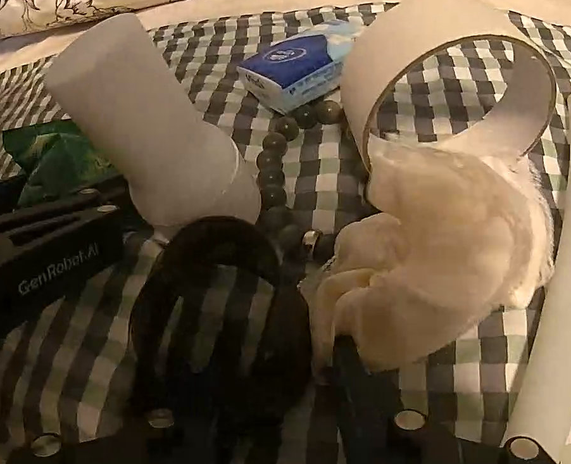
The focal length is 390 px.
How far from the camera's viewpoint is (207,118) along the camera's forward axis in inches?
8.09

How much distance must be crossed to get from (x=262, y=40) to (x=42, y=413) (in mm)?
252

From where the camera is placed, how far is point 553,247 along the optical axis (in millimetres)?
131

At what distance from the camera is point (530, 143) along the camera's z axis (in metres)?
0.137

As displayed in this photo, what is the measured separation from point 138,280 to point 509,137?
170 millimetres

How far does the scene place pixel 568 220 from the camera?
13.1 cm

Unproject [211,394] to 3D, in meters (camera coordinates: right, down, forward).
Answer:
(-0.017, 0.036, 0.081)

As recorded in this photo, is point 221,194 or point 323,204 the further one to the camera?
point 323,204

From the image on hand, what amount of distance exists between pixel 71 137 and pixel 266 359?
145 mm

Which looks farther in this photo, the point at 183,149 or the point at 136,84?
the point at 183,149

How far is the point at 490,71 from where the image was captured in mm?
186

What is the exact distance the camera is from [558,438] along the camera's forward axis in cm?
8.8

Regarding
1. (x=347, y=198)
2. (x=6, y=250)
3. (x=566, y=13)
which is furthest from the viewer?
(x=566, y=13)

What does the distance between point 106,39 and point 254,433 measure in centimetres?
12.1

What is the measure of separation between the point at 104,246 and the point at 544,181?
182 millimetres

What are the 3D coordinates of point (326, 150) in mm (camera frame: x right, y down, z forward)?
(19, -38, 180)

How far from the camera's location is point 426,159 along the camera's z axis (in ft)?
0.345

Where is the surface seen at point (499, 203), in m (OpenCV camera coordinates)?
(0.060, -0.008, 0.097)

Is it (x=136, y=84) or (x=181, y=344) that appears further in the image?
(x=181, y=344)

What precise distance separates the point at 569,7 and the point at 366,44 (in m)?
0.321

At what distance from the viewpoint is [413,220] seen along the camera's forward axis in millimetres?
106

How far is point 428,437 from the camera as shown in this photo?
0.214 feet

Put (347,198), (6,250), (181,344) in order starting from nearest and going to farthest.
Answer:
(6,250) < (181,344) < (347,198)
